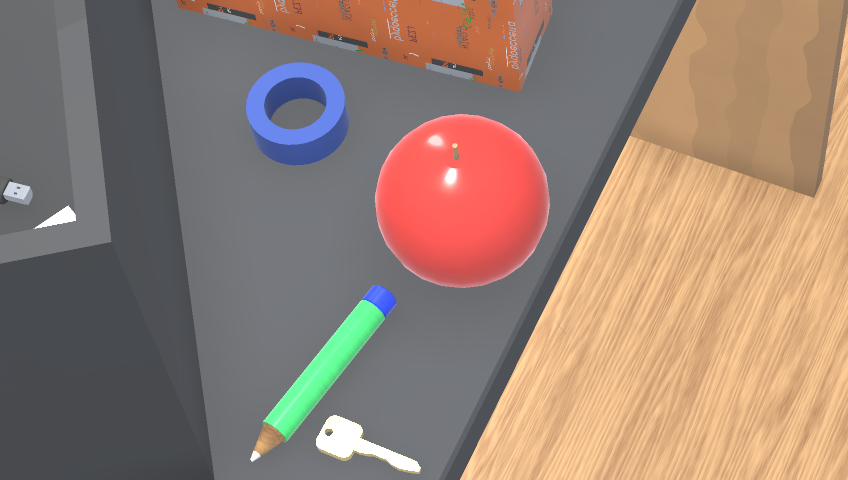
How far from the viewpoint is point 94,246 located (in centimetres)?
74.9

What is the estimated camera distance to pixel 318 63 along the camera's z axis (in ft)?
3.457

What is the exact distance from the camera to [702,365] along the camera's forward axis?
5.634ft

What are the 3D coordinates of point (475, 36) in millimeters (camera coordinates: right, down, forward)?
(26, -101, 1003)

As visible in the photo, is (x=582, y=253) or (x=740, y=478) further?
(x=582, y=253)

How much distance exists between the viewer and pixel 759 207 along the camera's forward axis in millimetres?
1792

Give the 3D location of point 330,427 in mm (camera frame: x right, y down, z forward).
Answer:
(-44, 88, 941)

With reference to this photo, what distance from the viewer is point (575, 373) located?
172.4 cm

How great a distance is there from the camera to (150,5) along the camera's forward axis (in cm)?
107.6

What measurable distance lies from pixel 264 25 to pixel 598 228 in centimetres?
77.6

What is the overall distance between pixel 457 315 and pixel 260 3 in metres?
0.204

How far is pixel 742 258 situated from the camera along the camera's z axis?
176.7 centimetres

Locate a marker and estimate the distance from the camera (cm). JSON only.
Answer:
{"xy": [324, 369], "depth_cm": 94.6}

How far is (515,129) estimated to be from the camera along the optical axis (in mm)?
1022

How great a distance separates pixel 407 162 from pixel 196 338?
5.49 inches

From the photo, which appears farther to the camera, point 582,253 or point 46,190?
point 582,253

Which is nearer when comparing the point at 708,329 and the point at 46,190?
the point at 46,190

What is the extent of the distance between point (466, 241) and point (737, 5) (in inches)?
29.51
